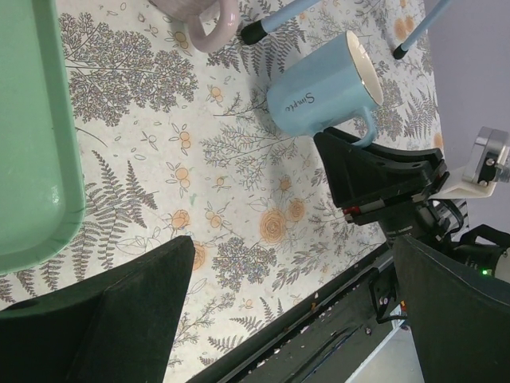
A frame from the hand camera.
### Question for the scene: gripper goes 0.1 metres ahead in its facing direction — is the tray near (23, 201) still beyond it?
no

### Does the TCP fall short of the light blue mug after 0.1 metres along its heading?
yes

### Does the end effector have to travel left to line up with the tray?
yes

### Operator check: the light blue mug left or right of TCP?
Right for the light blue mug.

